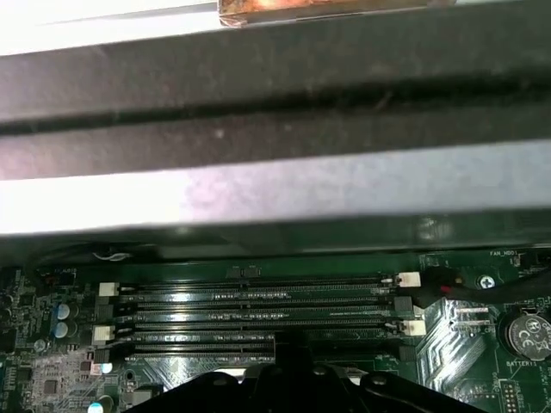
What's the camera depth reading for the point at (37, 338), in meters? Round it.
roughly 0.18 m
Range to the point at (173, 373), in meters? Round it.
roughly 0.17 m
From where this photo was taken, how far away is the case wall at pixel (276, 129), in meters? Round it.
roughly 0.03 m
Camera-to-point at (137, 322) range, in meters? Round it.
roughly 0.17 m
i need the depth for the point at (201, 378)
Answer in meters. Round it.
roughly 0.10 m
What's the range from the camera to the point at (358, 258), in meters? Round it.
roughly 0.17 m
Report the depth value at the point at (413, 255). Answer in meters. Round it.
roughly 0.17 m
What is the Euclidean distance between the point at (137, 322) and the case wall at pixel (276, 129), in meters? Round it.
roughly 0.17 m
